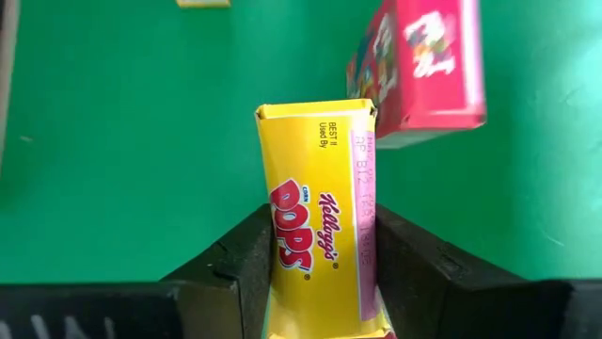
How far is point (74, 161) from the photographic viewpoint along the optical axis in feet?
0.833

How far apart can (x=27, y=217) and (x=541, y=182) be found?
44.2 cm

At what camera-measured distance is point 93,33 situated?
0.260 m

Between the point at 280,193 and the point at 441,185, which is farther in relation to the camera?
the point at 441,185

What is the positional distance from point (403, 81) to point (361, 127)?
7.2 centimetres

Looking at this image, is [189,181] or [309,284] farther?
[189,181]

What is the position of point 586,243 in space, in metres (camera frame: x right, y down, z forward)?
(0.257, 0.068, 0.271)

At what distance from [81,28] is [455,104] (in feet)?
0.976

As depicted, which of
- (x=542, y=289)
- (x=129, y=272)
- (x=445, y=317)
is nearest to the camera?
(x=542, y=289)

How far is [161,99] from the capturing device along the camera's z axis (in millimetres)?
260

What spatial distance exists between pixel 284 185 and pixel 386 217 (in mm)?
32

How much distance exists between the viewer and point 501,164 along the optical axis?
10.67 inches

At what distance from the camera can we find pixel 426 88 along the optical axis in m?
0.142

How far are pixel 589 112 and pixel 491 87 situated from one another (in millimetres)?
94

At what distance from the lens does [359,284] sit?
9.1 centimetres

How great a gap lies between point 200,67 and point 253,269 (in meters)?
0.232

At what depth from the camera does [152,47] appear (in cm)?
26.1

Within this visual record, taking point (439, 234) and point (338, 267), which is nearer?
point (338, 267)

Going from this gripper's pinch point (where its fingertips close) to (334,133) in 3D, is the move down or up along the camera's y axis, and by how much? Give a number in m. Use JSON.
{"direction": "up", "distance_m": 0.028}

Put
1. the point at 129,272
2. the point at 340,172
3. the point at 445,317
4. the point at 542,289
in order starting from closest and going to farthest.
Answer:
1. the point at 542,289
2. the point at 445,317
3. the point at 340,172
4. the point at 129,272

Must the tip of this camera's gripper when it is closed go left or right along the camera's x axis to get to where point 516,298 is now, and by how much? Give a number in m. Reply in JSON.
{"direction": "right", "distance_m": 0.020}

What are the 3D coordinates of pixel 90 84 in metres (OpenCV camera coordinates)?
(-0.176, -0.070, 0.257)

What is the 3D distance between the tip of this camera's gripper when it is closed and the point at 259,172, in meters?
0.159

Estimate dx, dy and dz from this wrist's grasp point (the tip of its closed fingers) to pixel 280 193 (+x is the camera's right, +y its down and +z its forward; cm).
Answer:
(-1.6, -1.1, -1.8)

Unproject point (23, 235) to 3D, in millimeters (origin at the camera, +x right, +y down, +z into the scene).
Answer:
(-225, 56, 249)

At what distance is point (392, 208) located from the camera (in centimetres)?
26.5

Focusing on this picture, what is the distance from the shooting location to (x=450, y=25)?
0.143 m
